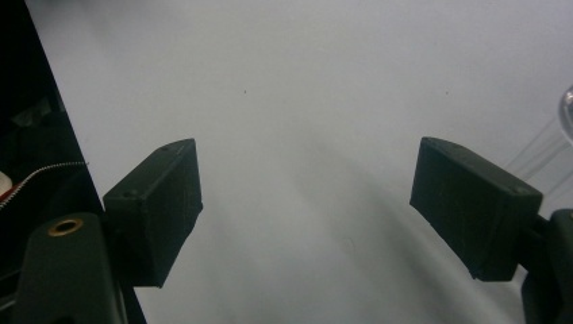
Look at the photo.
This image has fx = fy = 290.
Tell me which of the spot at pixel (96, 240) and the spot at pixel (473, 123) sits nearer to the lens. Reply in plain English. That would be the spot at pixel (96, 240).
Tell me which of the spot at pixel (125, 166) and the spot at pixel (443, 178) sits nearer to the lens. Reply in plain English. That would be the spot at pixel (443, 178).
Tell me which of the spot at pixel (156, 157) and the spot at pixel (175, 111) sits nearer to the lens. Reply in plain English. That would be the spot at pixel (156, 157).
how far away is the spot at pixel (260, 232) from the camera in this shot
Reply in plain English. Around 0.14 m.
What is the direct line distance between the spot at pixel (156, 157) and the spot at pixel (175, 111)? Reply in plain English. Somewhere around 0.12 m.
